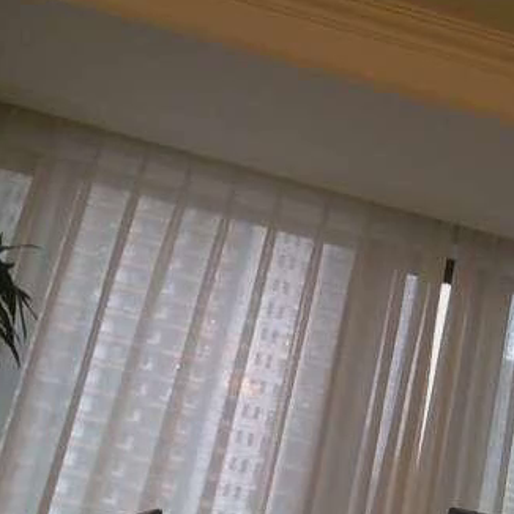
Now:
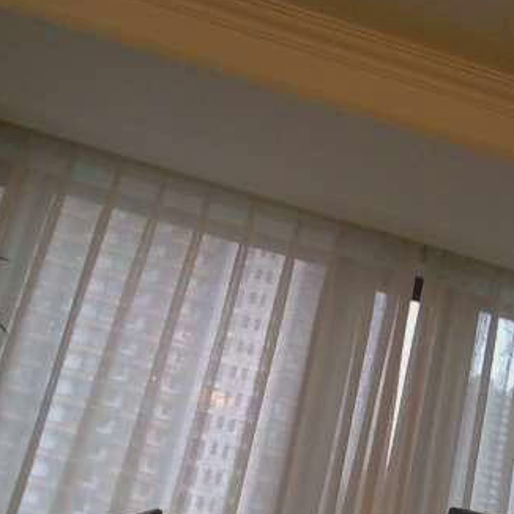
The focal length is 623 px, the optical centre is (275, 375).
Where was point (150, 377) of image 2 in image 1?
[176, 366]
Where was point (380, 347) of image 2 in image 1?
[411, 332]
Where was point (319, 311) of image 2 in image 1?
[348, 296]
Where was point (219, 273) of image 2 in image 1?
[246, 260]
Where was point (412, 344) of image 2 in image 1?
[443, 328]
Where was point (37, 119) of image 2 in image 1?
[64, 106]
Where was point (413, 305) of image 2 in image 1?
[445, 288]
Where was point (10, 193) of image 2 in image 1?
[37, 182]
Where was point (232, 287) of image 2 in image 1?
[260, 274]
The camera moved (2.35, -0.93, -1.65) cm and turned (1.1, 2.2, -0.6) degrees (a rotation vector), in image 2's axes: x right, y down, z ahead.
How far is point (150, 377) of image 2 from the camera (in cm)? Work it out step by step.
Same point in image 1: (176, 366)
Lens distortion: small
Corrected for the turn = (176, 366) rotated by (-1.1, -2.2, 0.6) degrees = (151, 377)
Parallax in x = 151 - 150 = 1 px, too small to triangulate
Depth by eye ≈ 237.4 cm
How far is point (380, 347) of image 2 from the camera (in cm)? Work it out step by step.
Same point in image 1: (411, 332)
Lens distortion: small
Corrected for the turn = (411, 332) rotated by (-1.1, -2.2, 0.6) degrees = (386, 346)
Parallax in x = 386 - 380 = 6 px, too small to triangulate
Depth by eye ≈ 255.9 cm
